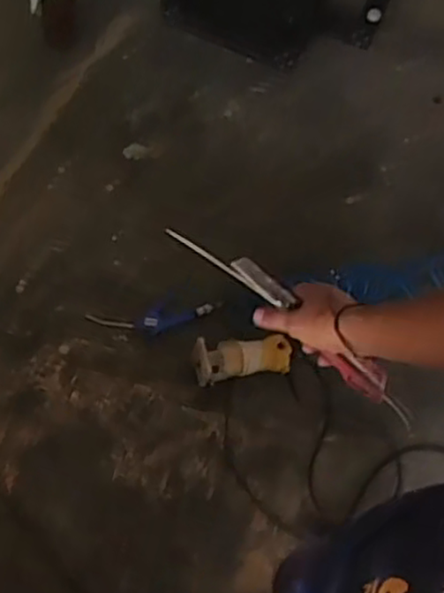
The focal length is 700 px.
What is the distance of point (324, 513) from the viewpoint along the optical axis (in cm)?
137.7

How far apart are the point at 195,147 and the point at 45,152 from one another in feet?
1.229

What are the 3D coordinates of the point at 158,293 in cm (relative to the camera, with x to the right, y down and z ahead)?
(-14.3, -0.5, 153.5)

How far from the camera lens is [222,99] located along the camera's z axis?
178.1cm

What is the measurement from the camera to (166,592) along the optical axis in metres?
1.252

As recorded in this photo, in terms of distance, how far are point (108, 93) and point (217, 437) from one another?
33.60 inches

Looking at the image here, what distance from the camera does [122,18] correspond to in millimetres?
1912

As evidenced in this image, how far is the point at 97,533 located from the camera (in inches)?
50.62

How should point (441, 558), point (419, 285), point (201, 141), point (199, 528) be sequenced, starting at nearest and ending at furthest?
point (441, 558)
point (199, 528)
point (419, 285)
point (201, 141)

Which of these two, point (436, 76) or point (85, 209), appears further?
point (436, 76)

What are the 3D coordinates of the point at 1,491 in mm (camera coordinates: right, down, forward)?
(-420, 372, 1277)

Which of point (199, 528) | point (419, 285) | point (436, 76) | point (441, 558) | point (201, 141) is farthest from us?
point (436, 76)

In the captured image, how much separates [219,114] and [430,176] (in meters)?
0.537

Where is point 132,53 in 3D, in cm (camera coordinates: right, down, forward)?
(-22.3, -59.8, 172.0)

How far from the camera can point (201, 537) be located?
1303mm

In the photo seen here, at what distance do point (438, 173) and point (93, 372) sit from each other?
983mm

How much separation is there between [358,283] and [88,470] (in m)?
0.697

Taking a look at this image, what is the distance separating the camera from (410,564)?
1.301ft

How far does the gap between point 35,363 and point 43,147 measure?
0.505 m

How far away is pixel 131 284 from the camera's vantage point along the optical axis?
5.046 ft

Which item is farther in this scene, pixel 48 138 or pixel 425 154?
pixel 425 154

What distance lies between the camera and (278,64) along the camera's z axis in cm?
176.1

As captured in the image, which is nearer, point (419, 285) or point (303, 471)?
point (303, 471)
